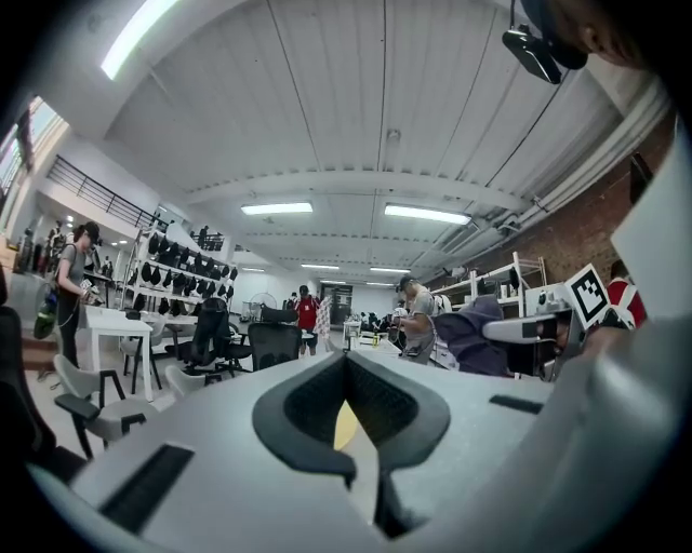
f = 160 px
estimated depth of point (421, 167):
170.9 centimeters
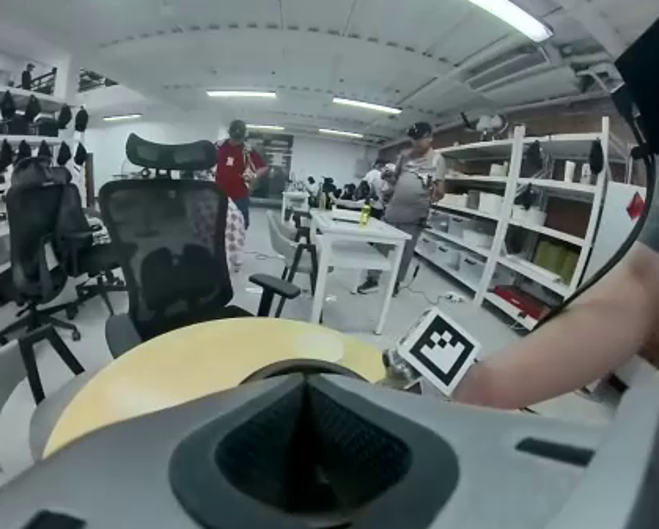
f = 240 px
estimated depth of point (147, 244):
72.5 centimeters
